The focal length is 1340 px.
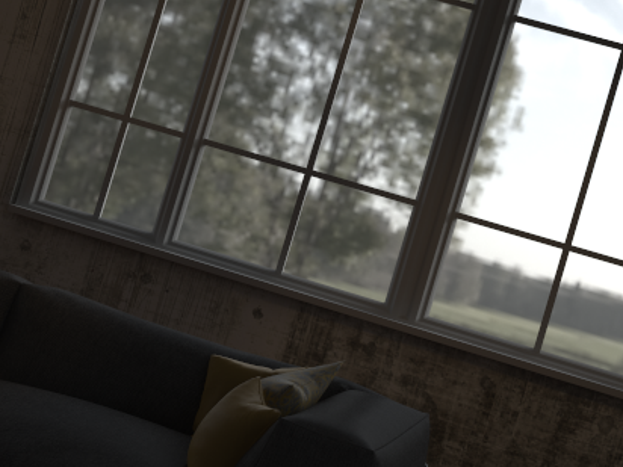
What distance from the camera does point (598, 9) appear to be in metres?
6.63

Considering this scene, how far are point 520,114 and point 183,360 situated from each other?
2.97 m

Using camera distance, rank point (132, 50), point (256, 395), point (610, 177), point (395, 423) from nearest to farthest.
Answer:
1. point (256, 395)
2. point (395, 423)
3. point (610, 177)
4. point (132, 50)

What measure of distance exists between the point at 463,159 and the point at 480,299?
707 millimetres

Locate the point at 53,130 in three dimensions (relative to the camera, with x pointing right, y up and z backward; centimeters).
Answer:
(-135, 54, -706)

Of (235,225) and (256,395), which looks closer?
(256,395)

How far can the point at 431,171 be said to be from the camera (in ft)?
22.0

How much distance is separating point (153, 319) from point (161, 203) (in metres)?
0.60

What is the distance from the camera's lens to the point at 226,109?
6937mm

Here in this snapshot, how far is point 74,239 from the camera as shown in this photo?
696cm

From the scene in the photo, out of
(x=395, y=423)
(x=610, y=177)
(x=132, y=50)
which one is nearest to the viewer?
(x=395, y=423)

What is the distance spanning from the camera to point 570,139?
662cm

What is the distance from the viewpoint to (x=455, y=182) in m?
6.68

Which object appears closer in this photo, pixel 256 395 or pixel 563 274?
pixel 256 395

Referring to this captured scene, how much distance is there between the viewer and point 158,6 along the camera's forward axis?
7020mm

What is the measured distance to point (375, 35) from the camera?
22.4 ft

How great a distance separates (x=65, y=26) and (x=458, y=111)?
2109 mm

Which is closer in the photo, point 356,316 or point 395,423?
point 395,423

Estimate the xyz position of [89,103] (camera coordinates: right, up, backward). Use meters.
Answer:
(-1.16, 0.68, -7.06)

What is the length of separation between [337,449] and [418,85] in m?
3.77

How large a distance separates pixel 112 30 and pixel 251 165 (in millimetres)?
1039

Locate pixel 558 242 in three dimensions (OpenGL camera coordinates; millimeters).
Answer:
(1226, -45, -6602)

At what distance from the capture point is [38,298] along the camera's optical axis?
445cm
